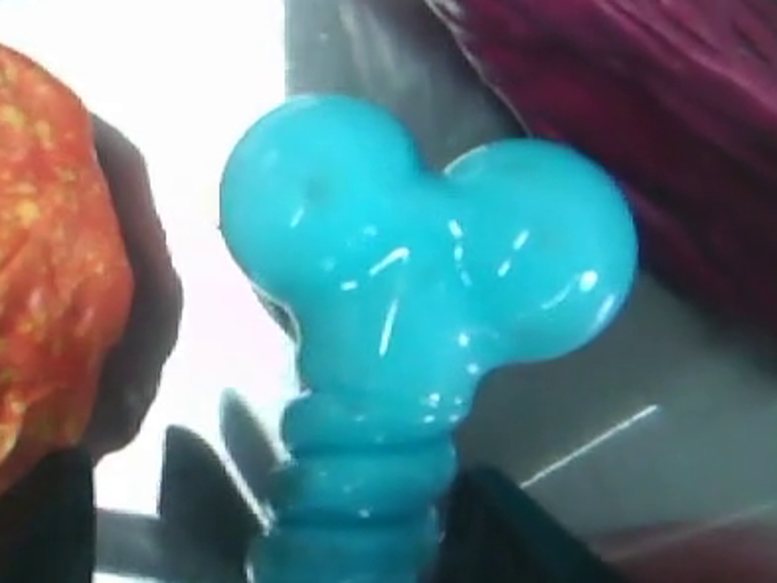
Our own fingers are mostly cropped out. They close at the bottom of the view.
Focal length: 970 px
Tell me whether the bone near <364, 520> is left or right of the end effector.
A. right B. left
A

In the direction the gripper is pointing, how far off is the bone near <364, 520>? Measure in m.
0.006 meters

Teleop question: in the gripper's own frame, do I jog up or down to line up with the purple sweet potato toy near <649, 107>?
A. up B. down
A

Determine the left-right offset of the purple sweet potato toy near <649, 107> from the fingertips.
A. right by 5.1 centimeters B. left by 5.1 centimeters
A

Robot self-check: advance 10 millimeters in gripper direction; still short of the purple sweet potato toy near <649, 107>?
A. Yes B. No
A

